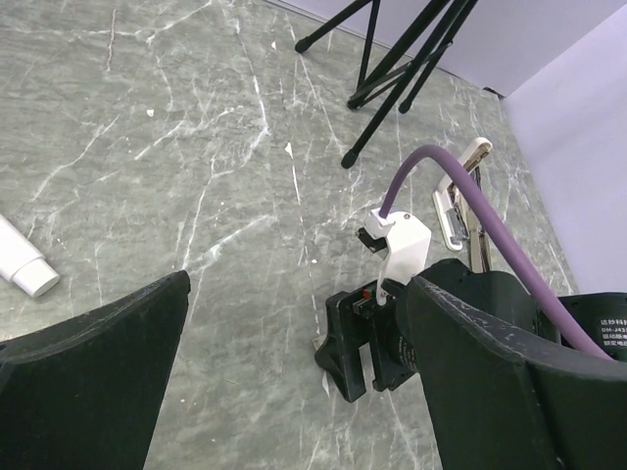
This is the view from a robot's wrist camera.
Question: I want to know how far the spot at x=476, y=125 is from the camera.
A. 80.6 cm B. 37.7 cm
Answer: A.

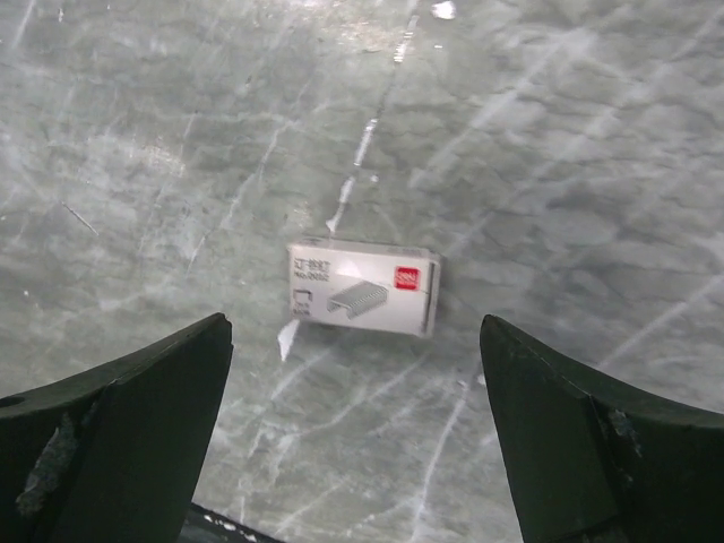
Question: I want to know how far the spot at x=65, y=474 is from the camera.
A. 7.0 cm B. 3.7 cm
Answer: A.

